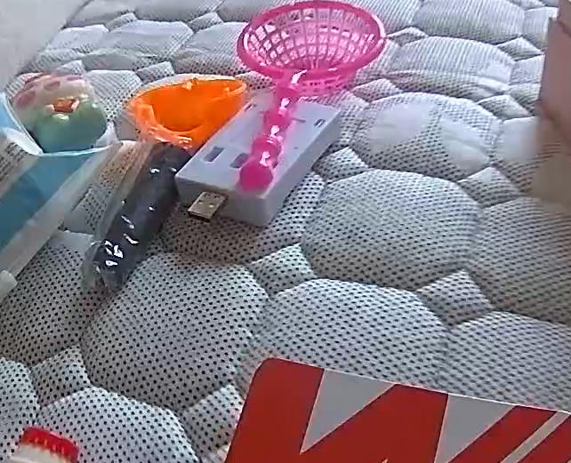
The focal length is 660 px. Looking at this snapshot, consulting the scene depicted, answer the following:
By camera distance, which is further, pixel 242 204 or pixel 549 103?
pixel 549 103

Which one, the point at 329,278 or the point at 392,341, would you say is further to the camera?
the point at 329,278

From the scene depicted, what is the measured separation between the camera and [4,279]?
0.852 ft

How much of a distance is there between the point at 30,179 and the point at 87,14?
271 mm

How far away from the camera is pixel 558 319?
0.231m

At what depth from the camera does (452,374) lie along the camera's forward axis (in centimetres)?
22.0

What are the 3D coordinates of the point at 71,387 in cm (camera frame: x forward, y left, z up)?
(24.2, 8.4, -5.7)

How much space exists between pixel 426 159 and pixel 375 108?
0.053 meters

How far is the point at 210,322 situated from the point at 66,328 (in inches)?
2.47

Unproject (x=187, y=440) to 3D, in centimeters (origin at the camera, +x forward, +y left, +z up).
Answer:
(22.1, 3.5, -7.1)

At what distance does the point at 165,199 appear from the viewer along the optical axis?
291 millimetres

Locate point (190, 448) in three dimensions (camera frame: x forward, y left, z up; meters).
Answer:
(0.219, 0.034, -0.074)

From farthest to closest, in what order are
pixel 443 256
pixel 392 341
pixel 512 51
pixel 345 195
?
pixel 512 51
pixel 345 195
pixel 443 256
pixel 392 341

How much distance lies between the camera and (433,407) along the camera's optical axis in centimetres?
11.2

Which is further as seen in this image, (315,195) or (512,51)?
(512,51)

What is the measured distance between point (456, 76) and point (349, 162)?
0.316 feet

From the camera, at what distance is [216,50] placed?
0.411m

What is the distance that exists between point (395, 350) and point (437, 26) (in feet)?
0.842

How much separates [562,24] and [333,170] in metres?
0.135

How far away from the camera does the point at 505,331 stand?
0.229 metres

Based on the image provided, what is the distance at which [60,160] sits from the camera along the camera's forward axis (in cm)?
28.3

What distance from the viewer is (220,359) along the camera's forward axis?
240 millimetres

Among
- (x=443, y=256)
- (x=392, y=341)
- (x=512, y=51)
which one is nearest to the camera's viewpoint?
(x=392, y=341)
